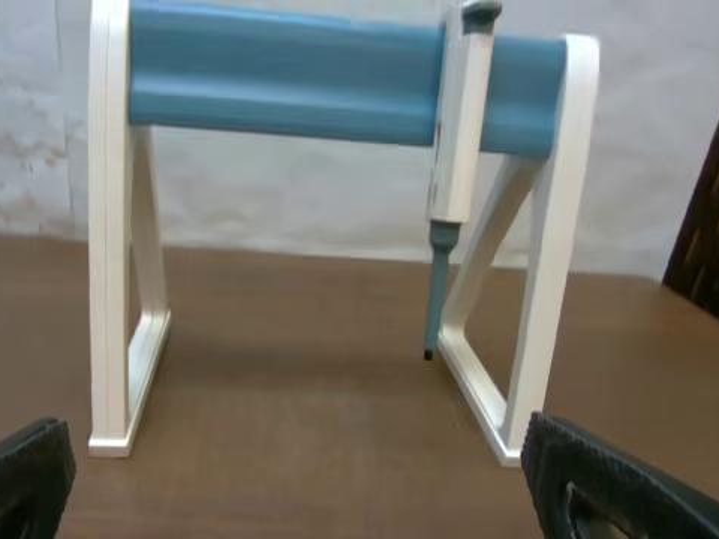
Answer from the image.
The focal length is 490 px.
Query: What is the two-direction offset between the gripper axis and the stand at (289, 75)?
Result: 0.011 metres left, 0.039 metres up
Query: Relative to my gripper, is the pipette at (453, 166) on the left or the right?
Result: right
Query: How much reach is still needed along the approach axis to get level with the stand at (289, 75)?
Result: approx. 0.241 metres
Query: Along the direction of approach, how far does the pipette at (453, 166) lie ahead of the tips?
Result: approx. 0.206 metres
